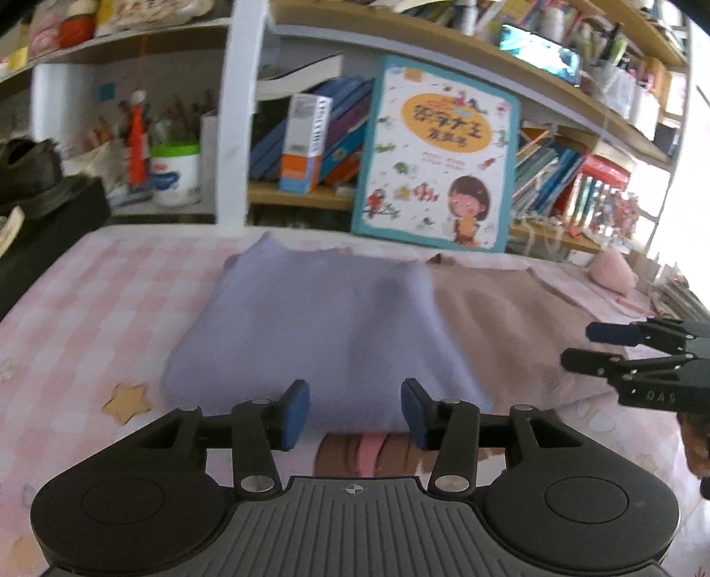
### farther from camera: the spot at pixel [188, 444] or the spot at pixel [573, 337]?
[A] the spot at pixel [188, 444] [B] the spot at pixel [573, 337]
B

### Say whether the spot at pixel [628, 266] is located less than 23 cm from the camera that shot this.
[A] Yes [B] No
B

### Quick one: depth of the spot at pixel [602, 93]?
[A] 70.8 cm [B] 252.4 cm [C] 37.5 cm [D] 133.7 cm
C

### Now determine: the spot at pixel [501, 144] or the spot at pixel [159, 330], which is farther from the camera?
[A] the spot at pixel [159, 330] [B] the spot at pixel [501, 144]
B

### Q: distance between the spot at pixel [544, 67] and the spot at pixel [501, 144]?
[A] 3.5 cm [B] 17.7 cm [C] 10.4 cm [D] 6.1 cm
B

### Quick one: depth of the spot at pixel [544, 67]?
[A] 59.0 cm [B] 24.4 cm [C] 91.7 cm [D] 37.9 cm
D

